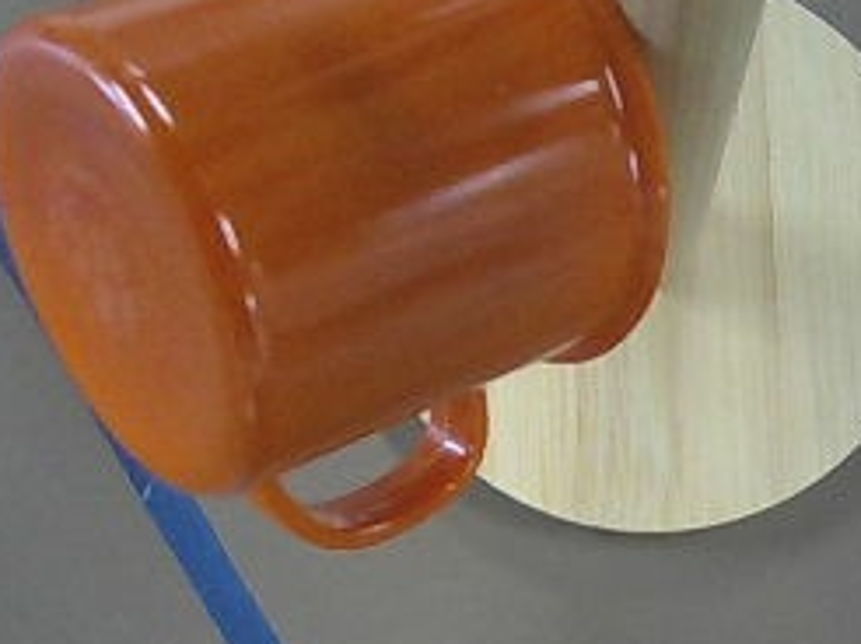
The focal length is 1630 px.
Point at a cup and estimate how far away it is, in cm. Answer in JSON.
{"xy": [330, 176], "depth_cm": 20.0}
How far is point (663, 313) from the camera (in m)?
0.358
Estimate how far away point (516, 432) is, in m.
0.355
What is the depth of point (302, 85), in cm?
20.1
